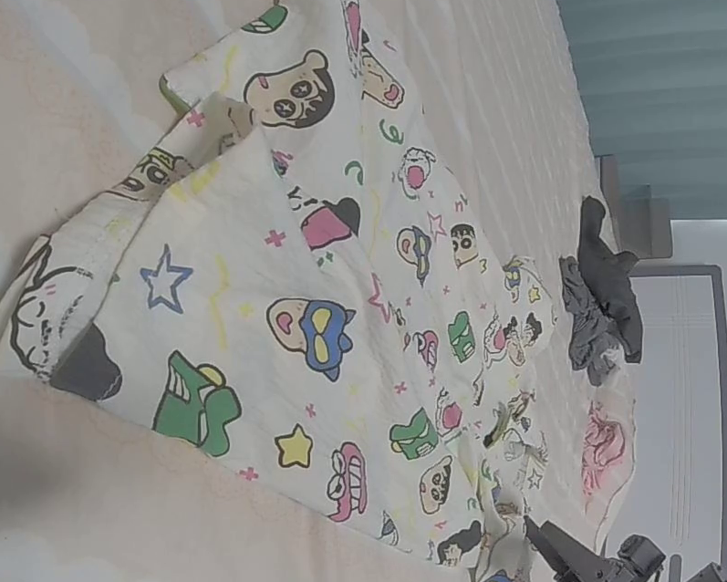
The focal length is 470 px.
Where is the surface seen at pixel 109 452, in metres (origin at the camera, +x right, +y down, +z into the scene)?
(-0.094, 0.054, 0.160)

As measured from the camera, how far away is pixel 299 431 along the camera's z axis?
22.0cm

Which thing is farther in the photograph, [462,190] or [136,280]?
[462,190]

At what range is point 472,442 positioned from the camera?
39.5cm

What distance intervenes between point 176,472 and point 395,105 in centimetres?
26.7

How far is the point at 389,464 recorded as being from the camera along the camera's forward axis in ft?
0.973

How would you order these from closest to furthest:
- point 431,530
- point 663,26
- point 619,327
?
point 431,530
point 619,327
point 663,26

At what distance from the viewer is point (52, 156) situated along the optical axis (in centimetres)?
15.6

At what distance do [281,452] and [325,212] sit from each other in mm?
114

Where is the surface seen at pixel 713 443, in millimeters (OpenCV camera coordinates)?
(1188, 484, 1269)

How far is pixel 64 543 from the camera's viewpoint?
0.138 meters

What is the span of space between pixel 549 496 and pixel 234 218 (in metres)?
0.727

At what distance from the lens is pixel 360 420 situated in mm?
271

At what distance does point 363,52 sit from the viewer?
319mm

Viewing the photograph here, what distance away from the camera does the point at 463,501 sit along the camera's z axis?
1.202ft

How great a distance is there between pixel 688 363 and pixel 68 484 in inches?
73.10

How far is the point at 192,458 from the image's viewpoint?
0.189 meters

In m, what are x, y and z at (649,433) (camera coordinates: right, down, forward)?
(0.987, 0.472, 1.393)

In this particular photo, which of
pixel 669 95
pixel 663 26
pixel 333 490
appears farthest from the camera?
pixel 669 95

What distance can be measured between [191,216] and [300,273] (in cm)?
5.8

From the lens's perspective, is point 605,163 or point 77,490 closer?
point 77,490

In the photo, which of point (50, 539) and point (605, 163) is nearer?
point (50, 539)

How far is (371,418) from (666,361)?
1662 millimetres
